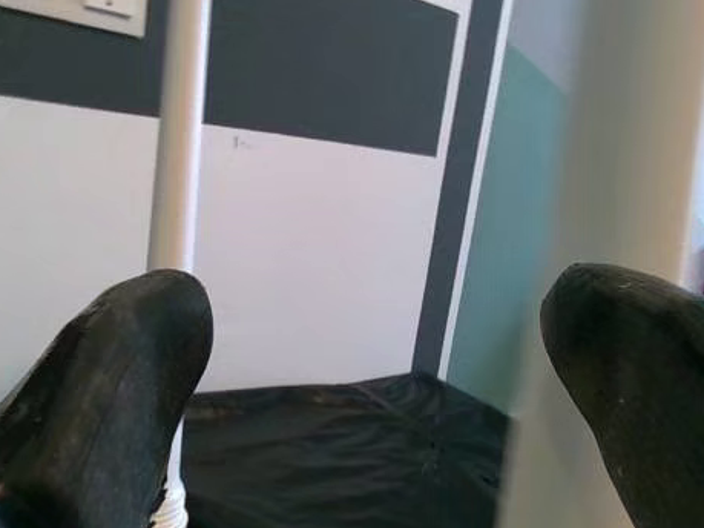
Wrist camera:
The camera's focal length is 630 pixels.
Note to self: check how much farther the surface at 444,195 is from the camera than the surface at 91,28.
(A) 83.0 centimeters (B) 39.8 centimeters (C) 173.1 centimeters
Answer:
(B) 39.8 centimeters
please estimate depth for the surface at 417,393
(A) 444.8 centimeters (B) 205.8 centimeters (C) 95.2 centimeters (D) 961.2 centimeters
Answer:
(C) 95.2 centimeters
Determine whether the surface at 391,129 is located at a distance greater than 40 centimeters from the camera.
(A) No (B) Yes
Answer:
(B) Yes
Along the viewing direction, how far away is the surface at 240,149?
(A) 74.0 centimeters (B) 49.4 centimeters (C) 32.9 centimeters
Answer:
(A) 74.0 centimeters
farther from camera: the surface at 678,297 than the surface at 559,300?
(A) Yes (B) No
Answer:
(B) No
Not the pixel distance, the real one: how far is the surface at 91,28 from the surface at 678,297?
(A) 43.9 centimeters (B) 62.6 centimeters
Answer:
(B) 62.6 centimeters
